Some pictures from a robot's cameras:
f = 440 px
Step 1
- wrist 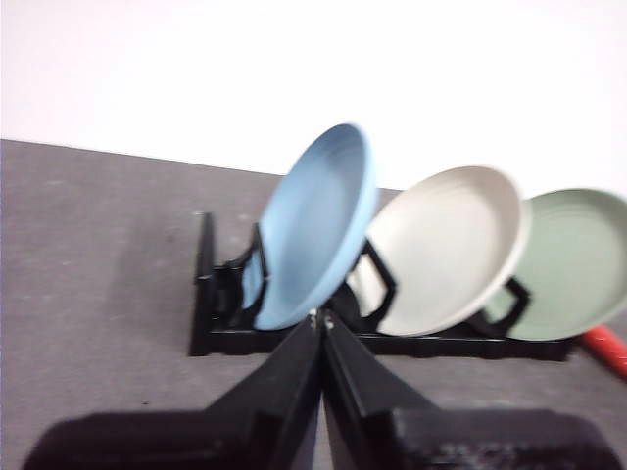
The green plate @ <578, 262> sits 19.1 inches from the camera.
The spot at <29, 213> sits 20.1 inches from the camera.
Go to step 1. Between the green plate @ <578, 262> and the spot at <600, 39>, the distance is 21.7 inches.
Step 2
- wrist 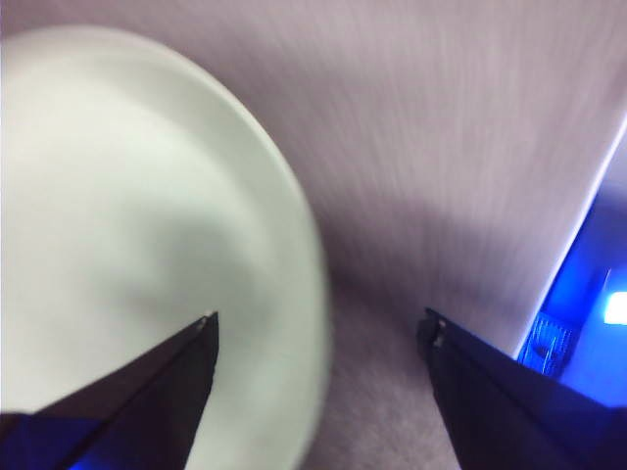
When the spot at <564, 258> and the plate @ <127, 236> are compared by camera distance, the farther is the plate @ <127, 236>.
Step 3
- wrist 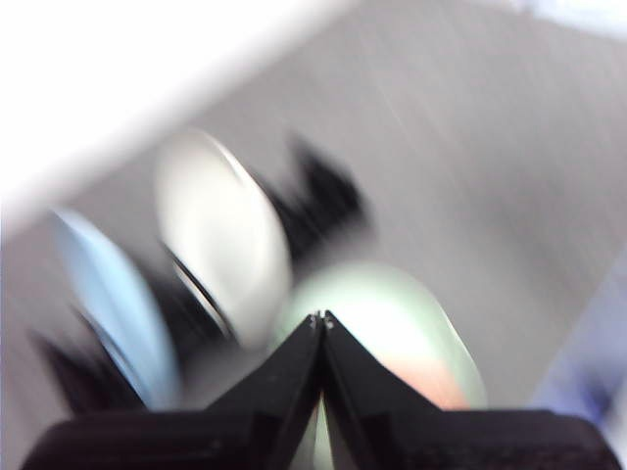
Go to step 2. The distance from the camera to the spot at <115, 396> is 2.7 inches.
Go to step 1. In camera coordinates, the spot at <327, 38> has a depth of 28.4 inches.
